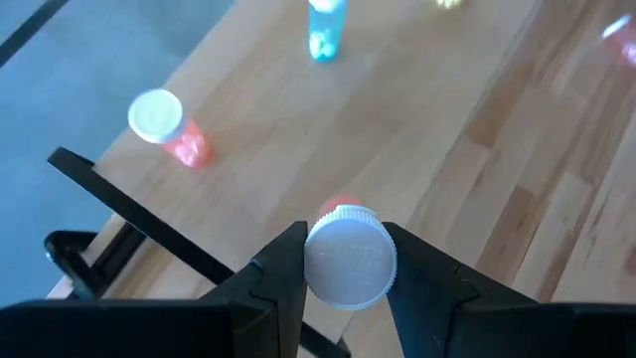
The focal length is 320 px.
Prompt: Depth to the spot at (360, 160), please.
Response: roughly 8.6 inches

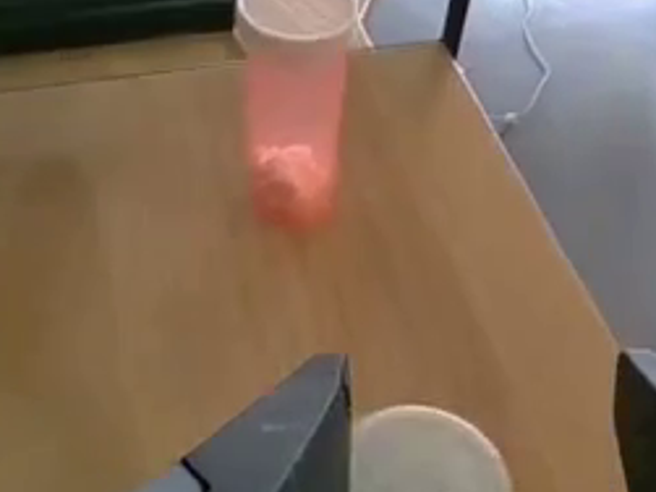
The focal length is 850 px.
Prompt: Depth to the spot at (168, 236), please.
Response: roughly 8.9 inches

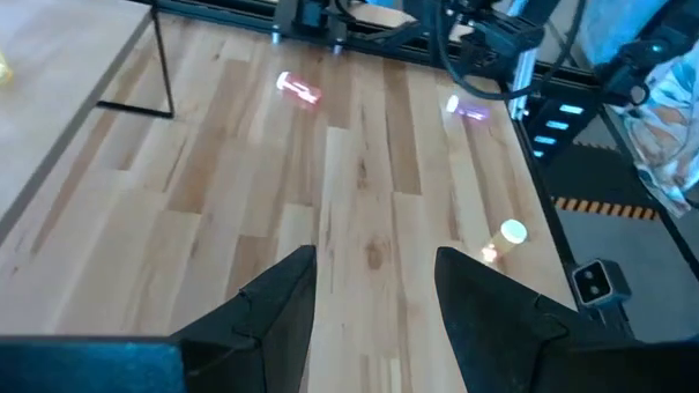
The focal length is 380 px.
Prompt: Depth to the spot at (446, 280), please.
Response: roughly 3.8 inches

